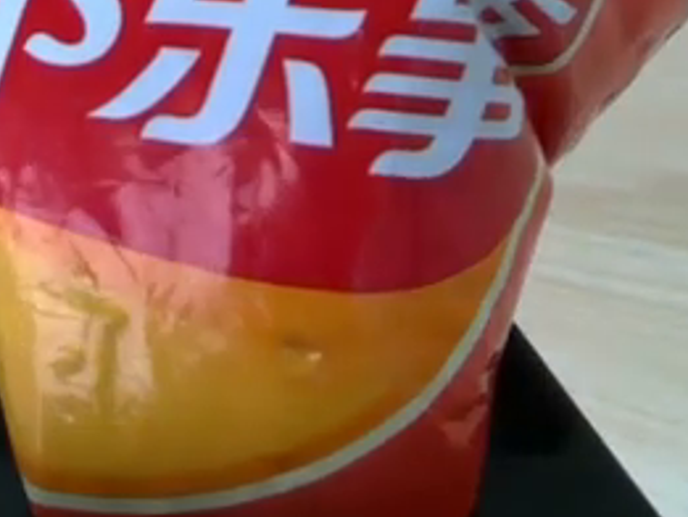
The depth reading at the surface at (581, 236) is 13.9 inches.
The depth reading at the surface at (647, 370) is 12.1 inches.
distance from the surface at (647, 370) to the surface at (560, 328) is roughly 1.3 inches
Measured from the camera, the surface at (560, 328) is 12.9 inches away.
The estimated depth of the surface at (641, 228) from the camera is 13.7 inches.
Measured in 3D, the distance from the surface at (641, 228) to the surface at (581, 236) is 0.8 inches.
